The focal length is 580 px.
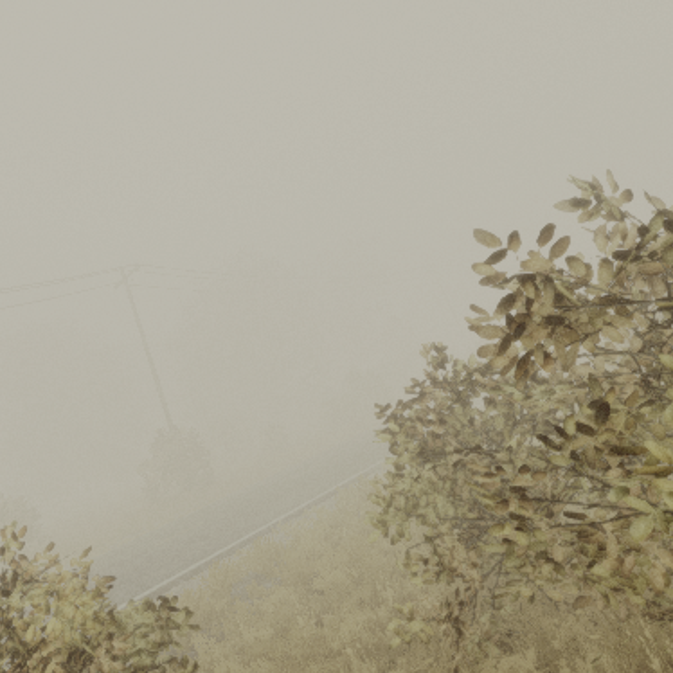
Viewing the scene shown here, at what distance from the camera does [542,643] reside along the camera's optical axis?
5300 mm

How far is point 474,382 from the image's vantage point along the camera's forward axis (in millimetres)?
5622

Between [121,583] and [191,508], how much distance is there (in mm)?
10351

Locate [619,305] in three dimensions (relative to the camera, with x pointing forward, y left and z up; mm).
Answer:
(3246, -1532, 168)

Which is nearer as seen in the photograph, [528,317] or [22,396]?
[528,317]

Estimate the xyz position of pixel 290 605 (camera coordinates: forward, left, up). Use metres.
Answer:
(8.46, 0.70, -3.94)

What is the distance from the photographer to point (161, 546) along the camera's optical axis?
15505 millimetres

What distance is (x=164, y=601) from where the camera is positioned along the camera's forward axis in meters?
4.98

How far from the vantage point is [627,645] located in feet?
15.3

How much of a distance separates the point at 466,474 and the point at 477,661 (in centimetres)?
164

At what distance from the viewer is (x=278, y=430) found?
34.9 metres

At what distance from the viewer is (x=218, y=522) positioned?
1634cm

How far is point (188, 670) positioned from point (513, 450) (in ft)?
11.6

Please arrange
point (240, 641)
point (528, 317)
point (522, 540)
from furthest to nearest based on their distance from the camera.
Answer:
1. point (240, 641)
2. point (522, 540)
3. point (528, 317)

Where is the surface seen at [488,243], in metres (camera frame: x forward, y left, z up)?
(3.14, -0.80, 0.49)

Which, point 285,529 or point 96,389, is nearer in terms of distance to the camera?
point 285,529

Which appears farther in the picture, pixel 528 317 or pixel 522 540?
pixel 522 540

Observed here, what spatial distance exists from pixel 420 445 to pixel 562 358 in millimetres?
2958

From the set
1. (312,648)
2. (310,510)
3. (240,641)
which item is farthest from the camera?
(310,510)

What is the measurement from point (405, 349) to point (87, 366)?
33.4 m

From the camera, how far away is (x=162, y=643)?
5.05 meters

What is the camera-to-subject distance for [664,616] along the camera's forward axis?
15.9ft
